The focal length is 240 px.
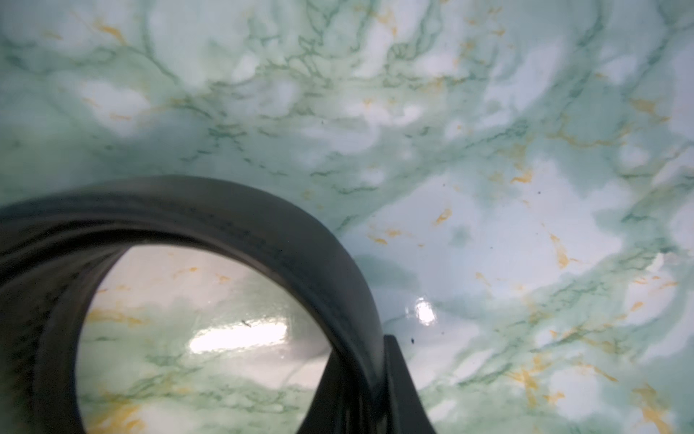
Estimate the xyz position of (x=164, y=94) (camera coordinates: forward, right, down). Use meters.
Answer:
(0.091, -0.073, -0.041)

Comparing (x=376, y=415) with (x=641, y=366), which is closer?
(x=376, y=415)

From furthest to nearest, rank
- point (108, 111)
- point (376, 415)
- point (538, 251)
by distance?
1. point (538, 251)
2. point (108, 111)
3. point (376, 415)

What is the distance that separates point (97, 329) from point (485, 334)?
16.8 centimetres

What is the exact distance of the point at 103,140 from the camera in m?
0.091

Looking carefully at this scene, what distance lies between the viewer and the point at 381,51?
9.7 cm

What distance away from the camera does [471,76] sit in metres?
0.101

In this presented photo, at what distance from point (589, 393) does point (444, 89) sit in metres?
0.161

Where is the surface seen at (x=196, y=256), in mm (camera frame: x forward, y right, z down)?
(99, -67, 17)

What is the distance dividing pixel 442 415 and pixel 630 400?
0.341 ft

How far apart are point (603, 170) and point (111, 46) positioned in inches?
8.16

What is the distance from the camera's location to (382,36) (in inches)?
3.78

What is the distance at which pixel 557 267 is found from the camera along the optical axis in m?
0.115

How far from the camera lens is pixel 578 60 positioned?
0.105m

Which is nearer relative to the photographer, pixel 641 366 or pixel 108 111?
pixel 108 111

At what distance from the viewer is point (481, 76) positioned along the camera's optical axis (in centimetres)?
10.2

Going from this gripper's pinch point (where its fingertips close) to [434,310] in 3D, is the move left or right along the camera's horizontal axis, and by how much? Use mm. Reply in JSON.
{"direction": "right", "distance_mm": 34}

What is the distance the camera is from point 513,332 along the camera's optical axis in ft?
0.385

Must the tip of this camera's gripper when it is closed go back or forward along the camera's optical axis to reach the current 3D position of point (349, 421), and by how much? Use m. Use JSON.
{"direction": "back", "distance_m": 0.022}

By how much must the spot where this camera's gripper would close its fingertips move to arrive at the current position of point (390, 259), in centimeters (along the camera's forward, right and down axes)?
(1.2, 1.4, -3.2)

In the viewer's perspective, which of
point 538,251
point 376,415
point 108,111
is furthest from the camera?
point 538,251

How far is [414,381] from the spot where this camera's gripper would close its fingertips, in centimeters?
4.1

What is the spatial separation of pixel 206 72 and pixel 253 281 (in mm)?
78

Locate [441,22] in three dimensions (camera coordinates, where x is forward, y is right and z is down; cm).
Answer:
(9.8, 3.3, -7.1)

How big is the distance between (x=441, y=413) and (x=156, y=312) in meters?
0.136

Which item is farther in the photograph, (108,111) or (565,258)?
(565,258)

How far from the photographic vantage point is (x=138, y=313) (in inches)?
3.92
